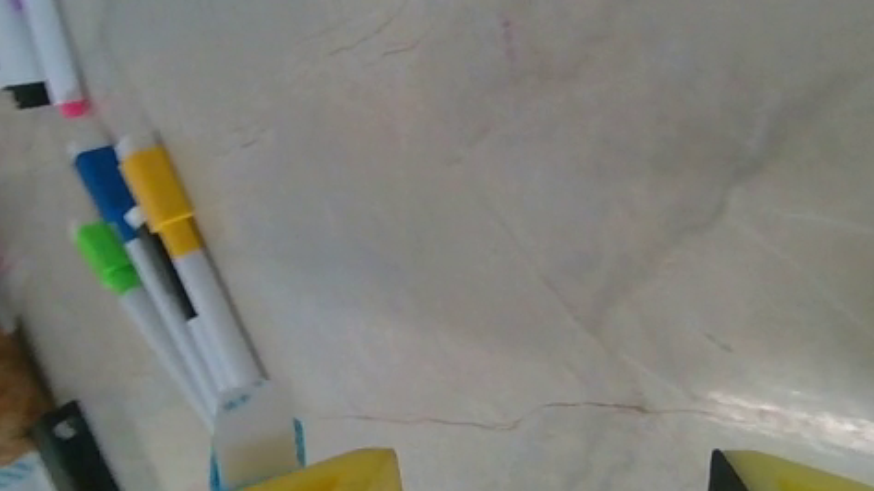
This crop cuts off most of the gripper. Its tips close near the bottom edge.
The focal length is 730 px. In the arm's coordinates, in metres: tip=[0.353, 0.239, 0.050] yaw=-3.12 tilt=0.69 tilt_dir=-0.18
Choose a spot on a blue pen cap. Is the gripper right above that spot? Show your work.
Blue pen cap: at (96, 165)
Spot straight below the gripper: (695, 367)
Error right in the image ≈ -0.224 m
Error up in the image ≈ 0.002 m
Image right, in the arm's axes = (cos(yaw), sin(yaw)) = (cos(-3.12), sin(-3.12)) = (-1.000, -0.022)
Image up, in the arm's axes = (-sin(yaw), cos(yaw)) = (0.022, -1.000)
Move = error right × image right + error up × image up = -0.224 × (-1.000, -0.022) + 0.002 × (0.022, -1.000) = (0.224, 0.003) m
Target = tip + move = (0.353, 0.239) + (0.224, 0.003) = (0.577, 0.242) m
Distance to move = √(0.224² + 0.003²) = 0.224 m
Lined up (within 0.02 m)? 0.224 ≥ 0.02, so no
